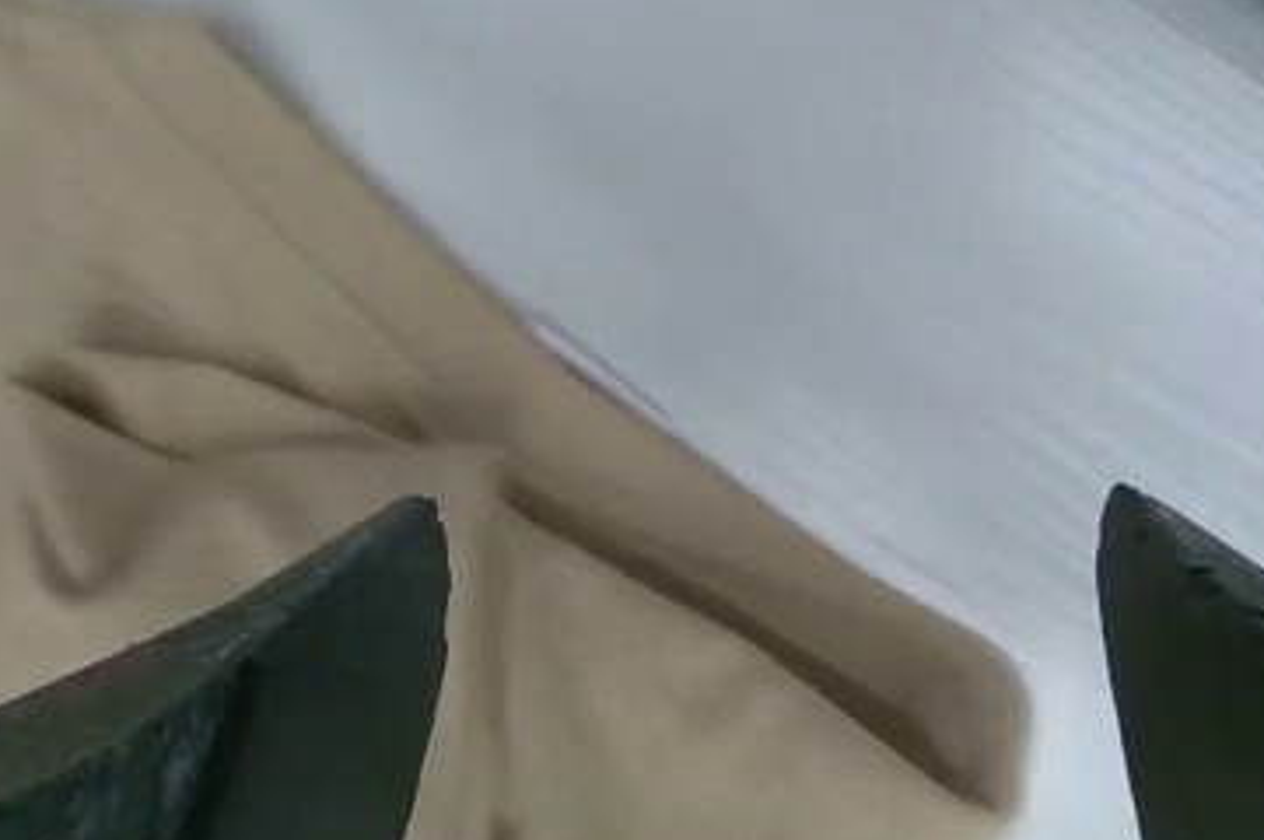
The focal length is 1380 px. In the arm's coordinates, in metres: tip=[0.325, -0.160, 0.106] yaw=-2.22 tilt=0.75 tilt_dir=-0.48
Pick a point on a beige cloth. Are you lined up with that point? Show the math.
Beige cloth: pixel (68, 341)
Going straight down, the gripper lands at: (866, 378)
Error right in the picture ~ -0.150 m
Error up in the picture ~ 0.003 m
Picture right, in the arm's axes = (cos(yaw), sin(yaw)) = (cos(-2.22), sin(-2.22)) = (-0.605, -0.797)
Picture up, in the arm's axes = (-sin(yaw), cos(yaw)) = (0.797, -0.605)
Move = error right * picture right + error up * picture up = -0.150 * (-0.605, -0.797) + 0.003 * (0.797, -0.605) = (0.093, 0.118) m
Goal = tip + move = (0.325, -0.160) + (0.093, 0.118) = (0.418, -0.042) m
Length of the move = sqrt(0.093**2 + 0.118**2) = 0.150 m
Lined up (within 0.02 m)? 0.150 >= 0.02, so no
